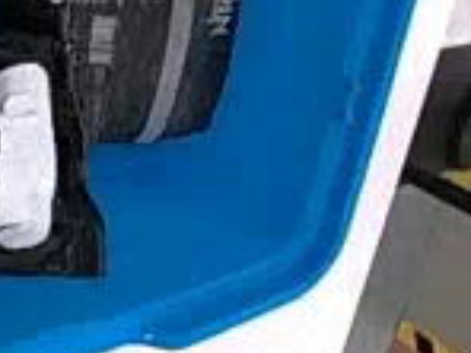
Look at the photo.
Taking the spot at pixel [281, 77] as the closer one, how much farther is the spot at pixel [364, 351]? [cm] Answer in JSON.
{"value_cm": 228}

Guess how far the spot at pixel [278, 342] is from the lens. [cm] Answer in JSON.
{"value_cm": 41}

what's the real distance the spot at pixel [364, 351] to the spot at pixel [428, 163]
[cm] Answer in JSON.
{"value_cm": 75}

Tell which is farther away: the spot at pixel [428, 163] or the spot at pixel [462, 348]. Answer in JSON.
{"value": "spot at pixel [462, 348]"}

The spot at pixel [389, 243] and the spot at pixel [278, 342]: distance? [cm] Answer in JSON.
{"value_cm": 189}

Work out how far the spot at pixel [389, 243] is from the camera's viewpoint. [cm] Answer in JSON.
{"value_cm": 225}

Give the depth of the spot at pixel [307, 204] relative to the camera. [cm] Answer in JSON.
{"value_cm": 25}

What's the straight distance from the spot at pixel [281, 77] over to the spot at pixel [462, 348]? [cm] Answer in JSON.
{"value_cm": 253}

